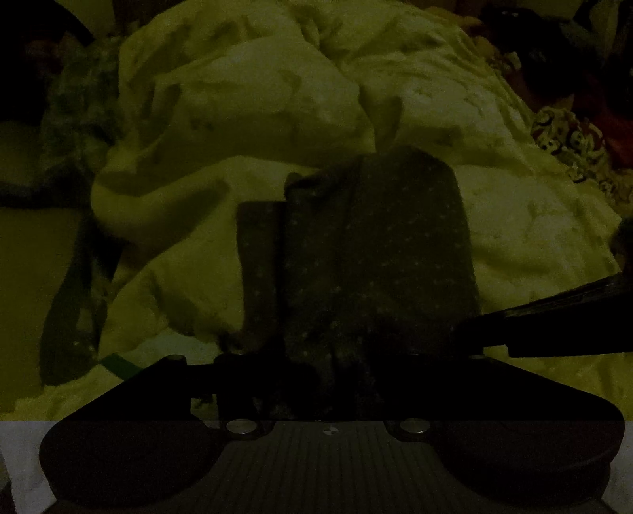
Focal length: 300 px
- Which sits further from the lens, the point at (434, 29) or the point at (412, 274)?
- The point at (434, 29).
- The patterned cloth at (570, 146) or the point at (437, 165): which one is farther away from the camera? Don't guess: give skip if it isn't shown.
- The patterned cloth at (570, 146).
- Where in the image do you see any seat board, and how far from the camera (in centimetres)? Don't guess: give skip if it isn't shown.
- skip
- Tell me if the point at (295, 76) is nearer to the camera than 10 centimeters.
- No.
